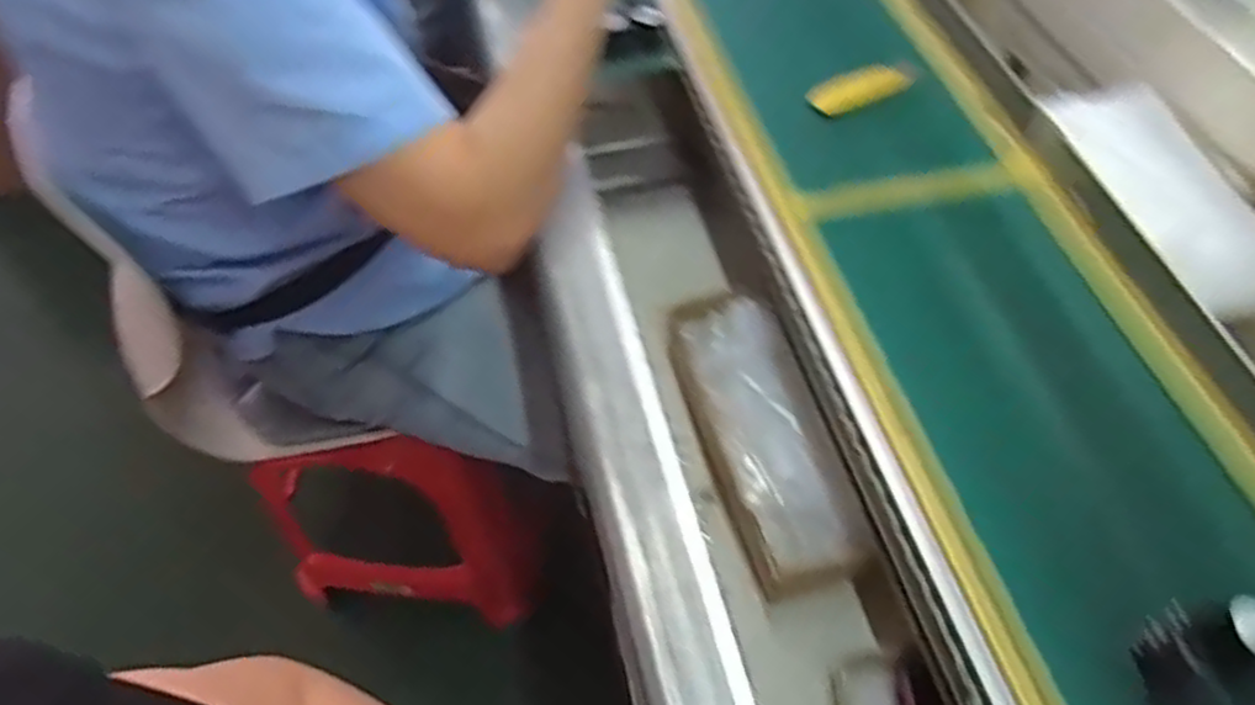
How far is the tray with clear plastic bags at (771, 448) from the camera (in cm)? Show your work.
Endpoints: (702, 300), (828, 583)
Actual size ≈ 21.3 cm
Size in pixels = √((828 − 702)² + (583 − 300)²) = 310 px
Focal length ≈ 840 px
Depth = focal length × actual size / size in pixels = 840 × 21.3 / 310 = 57.7 cm
